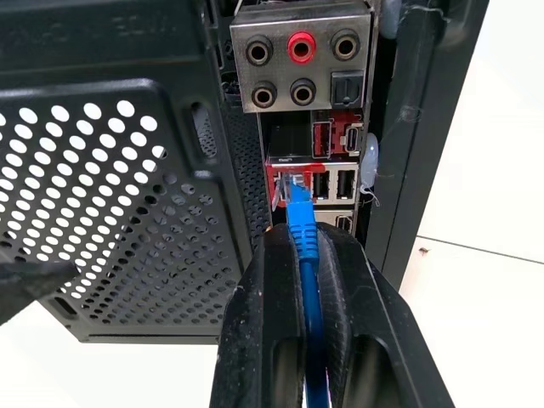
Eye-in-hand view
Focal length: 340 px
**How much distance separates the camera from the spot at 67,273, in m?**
About 0.145 metres.

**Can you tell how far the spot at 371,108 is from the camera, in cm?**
About 10.8 centimetres.

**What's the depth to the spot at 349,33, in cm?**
About 8.6 centimetres.

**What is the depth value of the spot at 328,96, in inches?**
About 4.0 inches.

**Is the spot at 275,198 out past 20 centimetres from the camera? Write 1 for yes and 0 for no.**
0

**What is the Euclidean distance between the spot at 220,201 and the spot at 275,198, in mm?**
About 21 millimetres.

